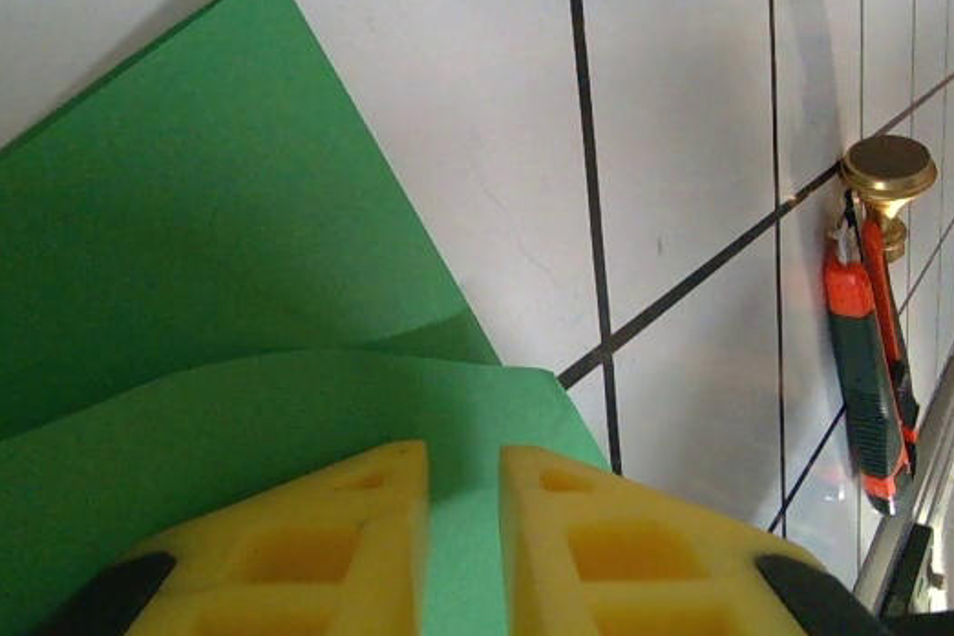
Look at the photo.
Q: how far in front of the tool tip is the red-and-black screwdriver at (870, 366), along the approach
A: Around 14.5 cm forward.
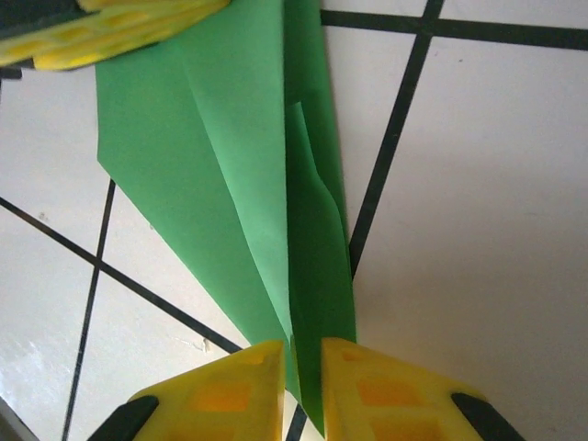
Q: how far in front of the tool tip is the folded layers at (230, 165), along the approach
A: Around 3.6 cm forward.
